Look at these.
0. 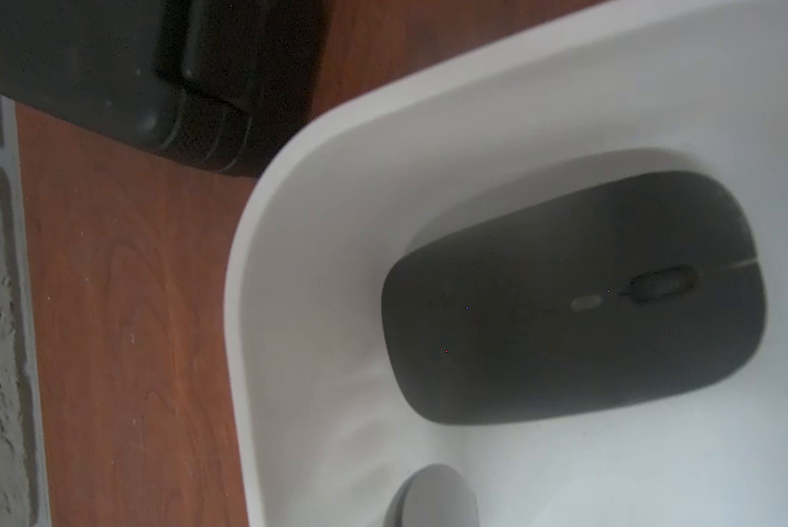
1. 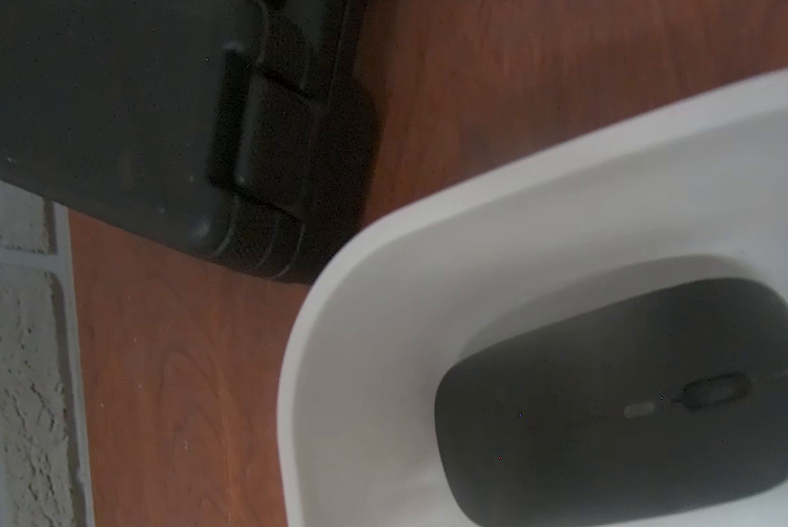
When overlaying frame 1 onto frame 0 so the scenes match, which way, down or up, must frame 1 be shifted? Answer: Up.
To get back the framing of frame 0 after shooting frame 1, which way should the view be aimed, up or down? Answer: Down.
